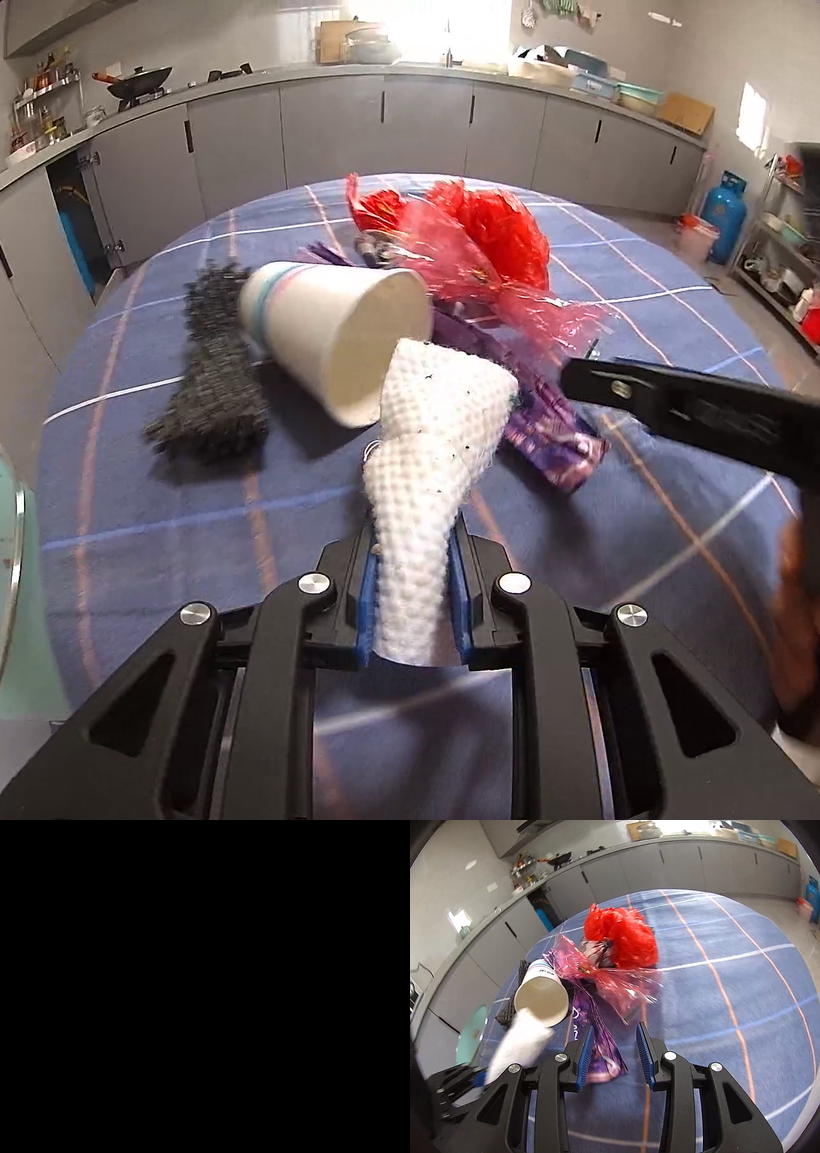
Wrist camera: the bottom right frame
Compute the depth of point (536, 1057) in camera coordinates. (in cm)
12.2 cm
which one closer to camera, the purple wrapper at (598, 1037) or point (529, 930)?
the purple wrapper at (598, 1037)
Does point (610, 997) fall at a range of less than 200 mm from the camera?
yes
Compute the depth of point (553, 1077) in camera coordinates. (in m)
0.062 m
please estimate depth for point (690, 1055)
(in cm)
11.4 cm
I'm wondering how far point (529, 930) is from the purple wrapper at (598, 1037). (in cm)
130.9 cm
